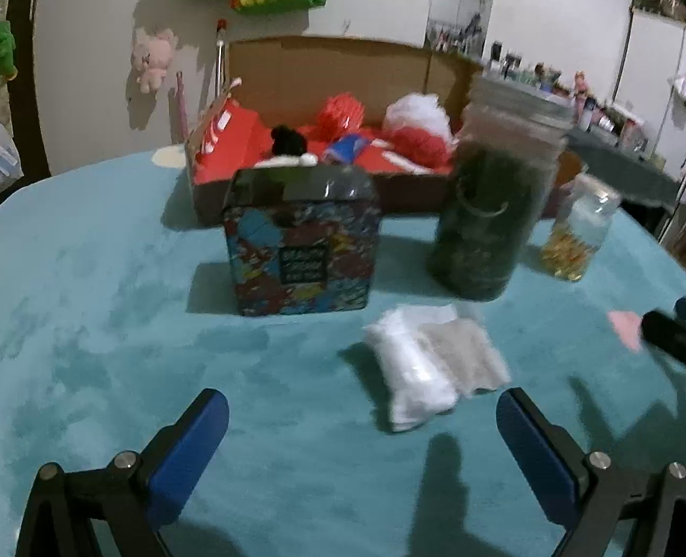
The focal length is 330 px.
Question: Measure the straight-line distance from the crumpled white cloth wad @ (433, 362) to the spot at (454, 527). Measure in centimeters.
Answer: I get 6.8 centimeters.

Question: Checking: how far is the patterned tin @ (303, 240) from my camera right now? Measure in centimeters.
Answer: About 13.8 centimeters.

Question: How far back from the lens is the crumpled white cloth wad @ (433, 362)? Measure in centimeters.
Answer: Around 12.7 centimeters.

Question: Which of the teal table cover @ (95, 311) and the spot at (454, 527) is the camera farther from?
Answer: I think the teal table cover @ (95, 311).

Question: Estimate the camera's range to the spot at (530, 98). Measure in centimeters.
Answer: It's 10.9 centimeters away.

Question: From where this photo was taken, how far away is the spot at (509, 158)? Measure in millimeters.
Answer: Around 131 millimeters.

